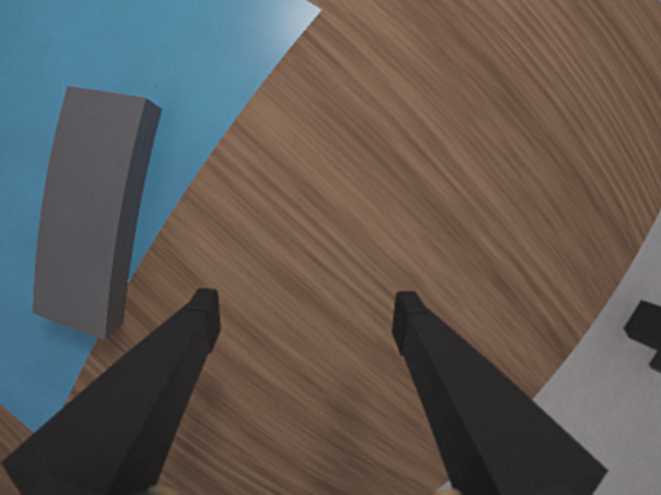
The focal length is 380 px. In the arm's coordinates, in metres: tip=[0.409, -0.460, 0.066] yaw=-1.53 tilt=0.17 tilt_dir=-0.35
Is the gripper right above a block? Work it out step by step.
Block: at (92, 209)
Going straight down, the gripper lands at: (298, 269)
Offset right in the image ≈ -0.109 m
Offset up in the image ≈ 0.035 m
Image right, in the arm's axes = (cos(yaw), sin(yaw)) = (cos(-1.53), sin(-1.53)) = (0.041, -0.999)
Image up, in the arm's axes = (-sin(yaw), cos(yaw)) = (0.999, 0.041)
Move = offset right × image right + offset up × image up = -0.109 × (0.041, -0.999) + 0.035 × (0.999, 0.041) = (0.030, 0.110) m
Goal = tip + move = (0.409, -0.460) + (0.030, 0.110) = (0.439, -0.350) m
Distance to move = √(0.030² + 0.110²) = 0.114 m
Lined up (within 0.02 m)? 0.114 ≥ 0.02, so no
